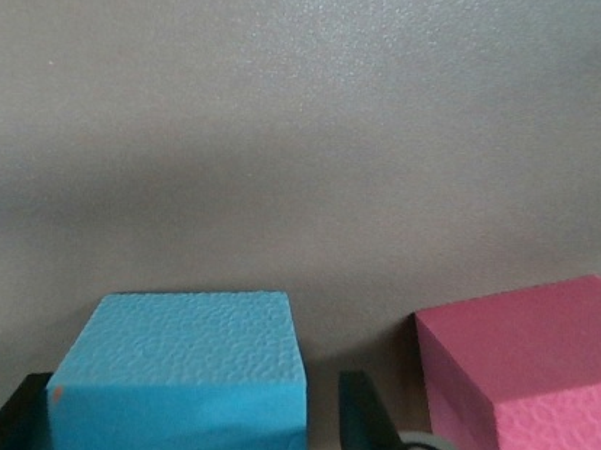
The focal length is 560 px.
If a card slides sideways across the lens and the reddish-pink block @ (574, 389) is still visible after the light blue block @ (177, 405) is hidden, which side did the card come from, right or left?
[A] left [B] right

A

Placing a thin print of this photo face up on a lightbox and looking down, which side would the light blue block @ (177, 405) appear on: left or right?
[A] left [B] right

A

